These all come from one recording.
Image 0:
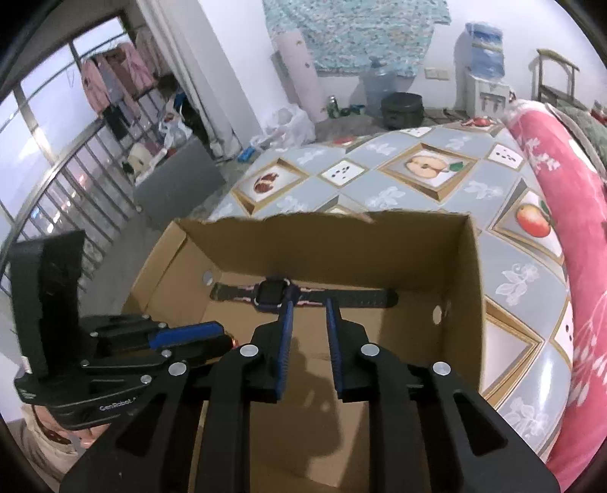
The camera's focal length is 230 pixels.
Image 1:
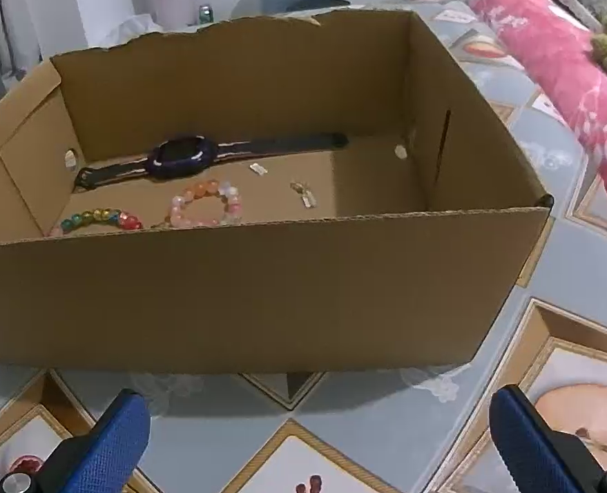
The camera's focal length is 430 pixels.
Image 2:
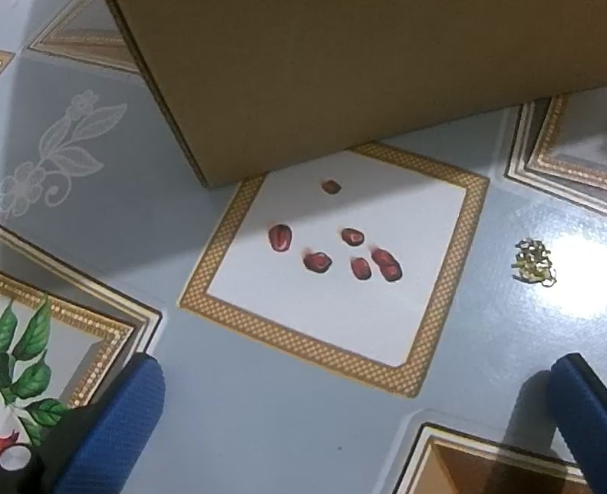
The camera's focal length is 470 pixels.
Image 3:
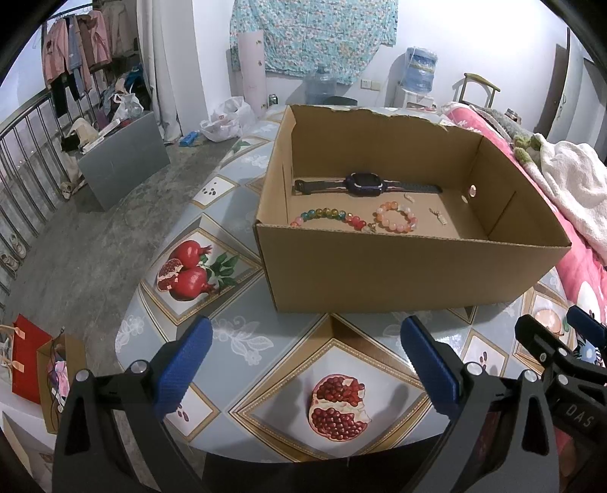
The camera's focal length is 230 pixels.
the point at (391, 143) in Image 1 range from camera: 32 centimeters
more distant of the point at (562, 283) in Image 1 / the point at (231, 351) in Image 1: the point at (562, 283) in Image 1
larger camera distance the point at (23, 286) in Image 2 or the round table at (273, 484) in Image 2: the point at (23, 286) in Image 2
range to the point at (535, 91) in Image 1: 37 centimeters
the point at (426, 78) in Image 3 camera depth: 121 centimeters
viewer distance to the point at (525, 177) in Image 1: 13 centimeters
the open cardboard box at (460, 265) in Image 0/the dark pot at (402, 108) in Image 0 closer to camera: the open cardboard box
